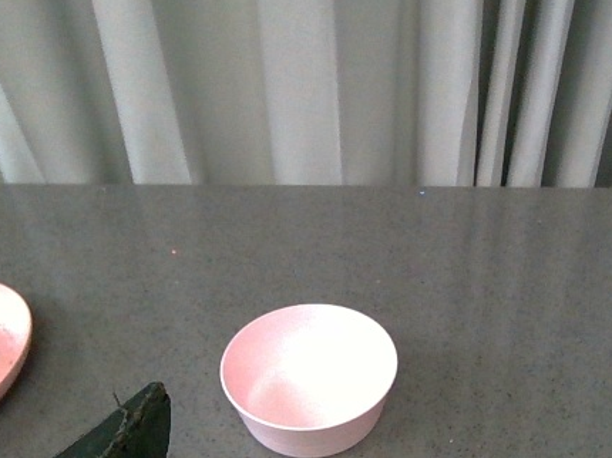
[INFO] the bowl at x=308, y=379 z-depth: 42.8 centimeters
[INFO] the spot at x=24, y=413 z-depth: 41.5 centimeters
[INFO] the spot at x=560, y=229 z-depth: 61.4 centimeters
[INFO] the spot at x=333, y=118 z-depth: 67.1 centimeters
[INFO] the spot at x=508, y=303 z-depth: 49.9 centimeters
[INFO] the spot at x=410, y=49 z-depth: 66.1 centimeters
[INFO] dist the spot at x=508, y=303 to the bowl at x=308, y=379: 20.1 centimeters
